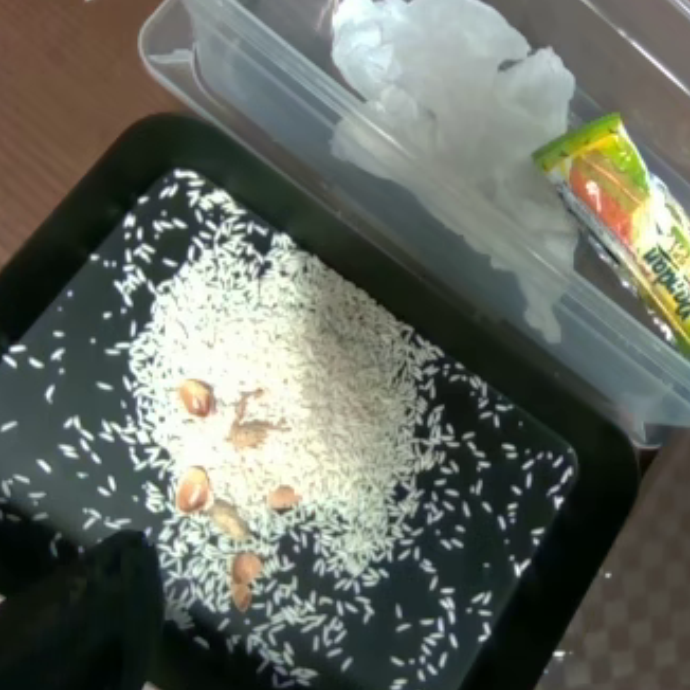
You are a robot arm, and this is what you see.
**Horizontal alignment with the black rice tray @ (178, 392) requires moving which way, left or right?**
left

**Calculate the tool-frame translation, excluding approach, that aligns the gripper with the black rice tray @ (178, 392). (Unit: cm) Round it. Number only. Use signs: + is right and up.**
-11, -9

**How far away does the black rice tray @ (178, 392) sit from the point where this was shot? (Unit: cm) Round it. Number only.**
30

